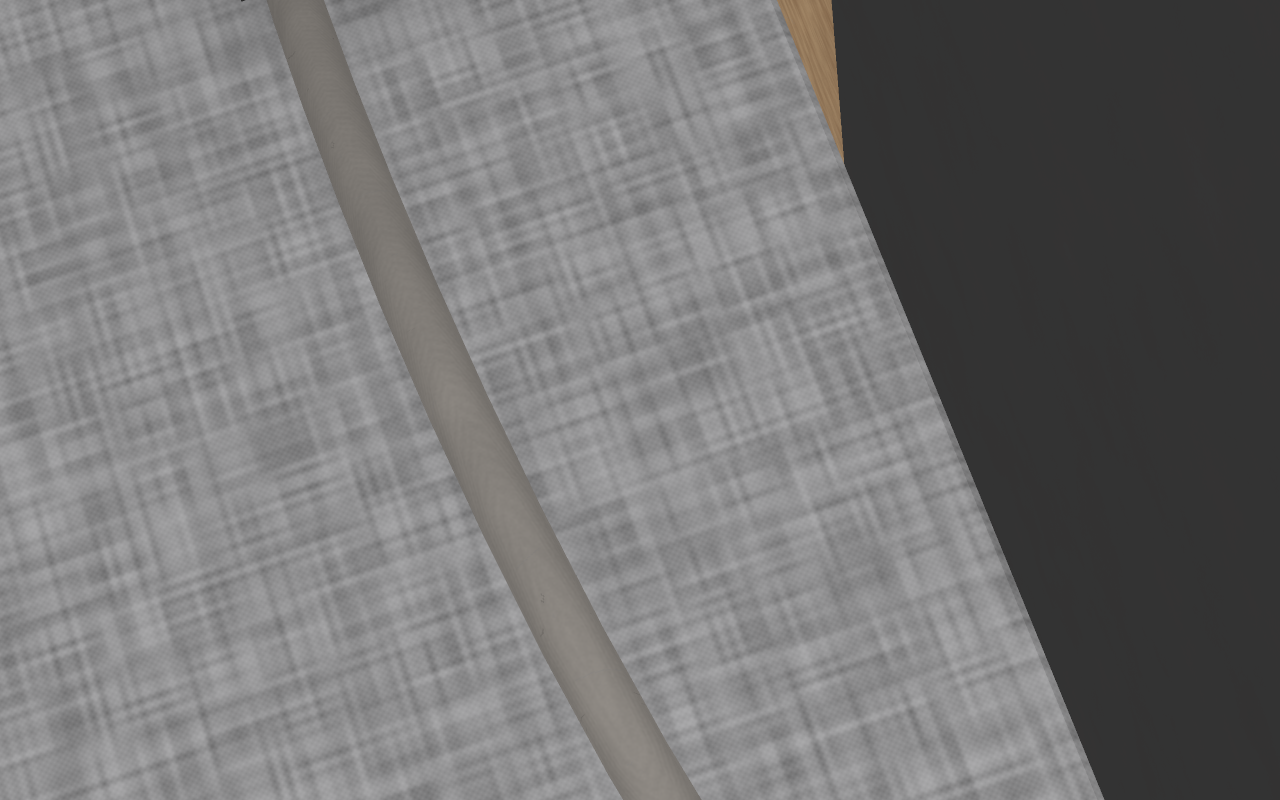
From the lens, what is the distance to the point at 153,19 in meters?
0.95

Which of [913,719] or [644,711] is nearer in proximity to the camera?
[644,711]

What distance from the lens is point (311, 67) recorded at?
0.69m

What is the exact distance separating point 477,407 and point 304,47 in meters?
0.12

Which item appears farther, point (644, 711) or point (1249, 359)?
point (1249, 359)

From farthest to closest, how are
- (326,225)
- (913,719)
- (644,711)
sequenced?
(326,225) → (913,719) → (644,711)

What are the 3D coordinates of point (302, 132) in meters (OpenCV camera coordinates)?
(-0.098, -0.077, 0.930)

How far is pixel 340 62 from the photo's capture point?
0.69 metres

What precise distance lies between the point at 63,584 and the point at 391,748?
105 mm

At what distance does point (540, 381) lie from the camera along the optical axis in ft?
2.93

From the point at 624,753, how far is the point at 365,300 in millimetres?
345

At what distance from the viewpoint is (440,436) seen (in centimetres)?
62.0

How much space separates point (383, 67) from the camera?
36.87 inches

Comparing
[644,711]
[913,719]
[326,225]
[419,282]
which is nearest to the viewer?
[644,711]

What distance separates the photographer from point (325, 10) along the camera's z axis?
0.71m

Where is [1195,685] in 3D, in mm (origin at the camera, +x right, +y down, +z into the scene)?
(192, 98, 1109)

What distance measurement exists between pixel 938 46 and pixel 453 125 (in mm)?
307

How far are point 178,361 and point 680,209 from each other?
5.82 inches

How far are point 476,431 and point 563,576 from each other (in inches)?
1.42

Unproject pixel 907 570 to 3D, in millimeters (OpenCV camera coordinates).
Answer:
(72, 46, 860)

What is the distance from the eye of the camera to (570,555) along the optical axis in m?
0.87

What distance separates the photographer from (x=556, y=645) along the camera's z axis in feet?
1.94
